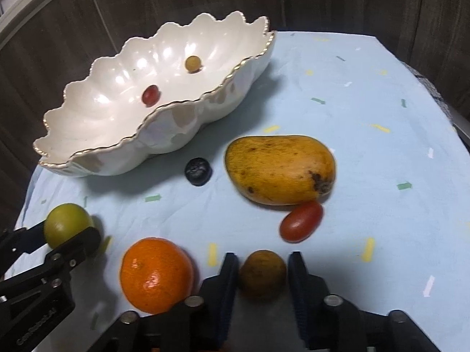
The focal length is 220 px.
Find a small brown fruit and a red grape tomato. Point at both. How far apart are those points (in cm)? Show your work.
Small brown fruit: at (262, 274), depth ≈ 10.6 cm
Red grape tomato: at (301, 221), depth ≈ 12.5 cm
Offset across the image ≈ 3.3 cm
Depth offset = 12.5 - 10.6 = 1.9 cm
Total distance = √(offset across the image² + depth offset²) = √(3.3² + 1.9²) = 3.8 cm
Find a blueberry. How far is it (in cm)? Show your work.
Pixel: (198, 170)
Edges: (188, 181), (208, 161)
Apparent size = √((208 - 188)² + (181 - 161)²) = 28 px
Physical size ≈ 2.0 cm
Depth = focal length × physical size / apparent size = 220 × 2.0 / 28 = 15.7 cm
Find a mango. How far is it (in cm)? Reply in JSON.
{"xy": [279, 174], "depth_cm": 12.0}
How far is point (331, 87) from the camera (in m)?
0.204
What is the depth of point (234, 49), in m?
0.224
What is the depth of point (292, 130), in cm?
17.8
